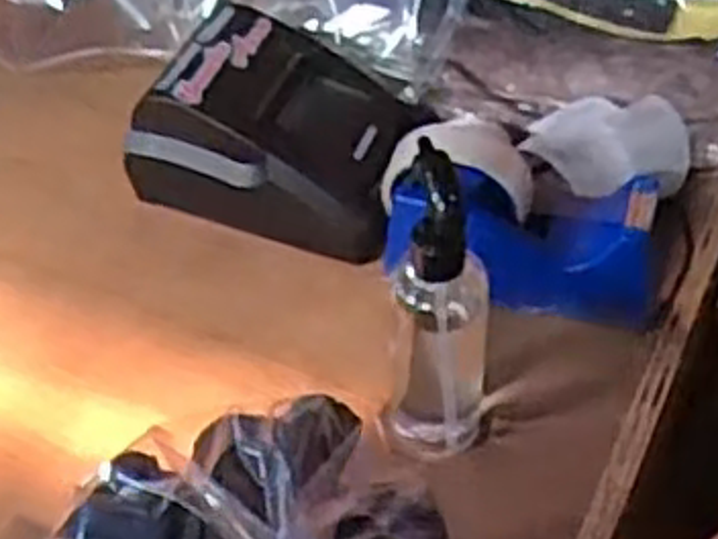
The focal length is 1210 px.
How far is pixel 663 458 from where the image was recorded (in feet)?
3.341

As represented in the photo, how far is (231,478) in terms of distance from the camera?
37.7cm

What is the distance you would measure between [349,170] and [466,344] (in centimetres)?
16.9

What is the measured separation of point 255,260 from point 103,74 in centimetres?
21.3

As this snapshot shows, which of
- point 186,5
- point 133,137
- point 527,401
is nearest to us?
point 527,401

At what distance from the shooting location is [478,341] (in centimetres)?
64.8

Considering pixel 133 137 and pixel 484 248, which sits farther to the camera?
pixel 133 137

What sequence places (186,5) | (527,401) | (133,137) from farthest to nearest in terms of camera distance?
(186,5) → (133,137) → (527,401)

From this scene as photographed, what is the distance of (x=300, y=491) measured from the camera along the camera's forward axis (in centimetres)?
36.4

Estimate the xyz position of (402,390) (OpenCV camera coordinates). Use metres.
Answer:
(0.024, 0.068, 0.674)

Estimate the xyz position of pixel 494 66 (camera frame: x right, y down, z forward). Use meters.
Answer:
(0.094, -0.140, 0.840)

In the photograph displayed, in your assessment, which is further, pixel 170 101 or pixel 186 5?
pixel 186 5

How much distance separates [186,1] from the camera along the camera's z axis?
0.894 metres

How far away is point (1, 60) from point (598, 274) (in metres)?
0.498

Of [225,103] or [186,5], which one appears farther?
[186,5]

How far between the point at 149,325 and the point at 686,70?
0.384 meters

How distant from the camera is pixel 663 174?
2.430ft

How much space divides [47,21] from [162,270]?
0.263m

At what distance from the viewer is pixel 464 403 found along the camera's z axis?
670 millimetres

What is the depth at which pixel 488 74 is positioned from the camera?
0.840 m

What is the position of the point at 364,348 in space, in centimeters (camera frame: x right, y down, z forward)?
(0.3, 4.8, 73.4)

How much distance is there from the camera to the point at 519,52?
0.840m

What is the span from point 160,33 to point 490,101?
251 mm
